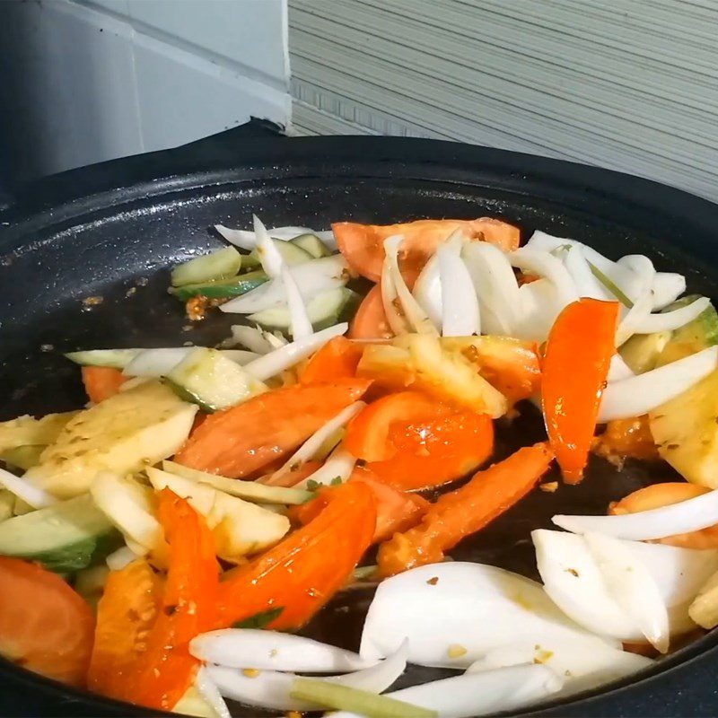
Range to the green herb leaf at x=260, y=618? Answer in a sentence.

The green herb leaf at x=260, y=618 lies at roughly 31.1cm from the camera.

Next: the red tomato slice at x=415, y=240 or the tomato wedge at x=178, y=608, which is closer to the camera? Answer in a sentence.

Measured from the camera, the closer of the red tomato slice at x=415, y=240 and the tomato wedge at x=178, y=608 is the tomato wedge.

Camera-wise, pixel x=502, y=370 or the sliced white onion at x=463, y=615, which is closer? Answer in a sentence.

When pixel x=502, y=370 and the sliced white onion at x=463, y=615 are compared by distance to the camera, the closer is the sliced white onion at x=463, y=615.

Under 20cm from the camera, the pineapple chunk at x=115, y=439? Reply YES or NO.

NO

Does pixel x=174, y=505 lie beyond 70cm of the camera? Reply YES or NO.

NO

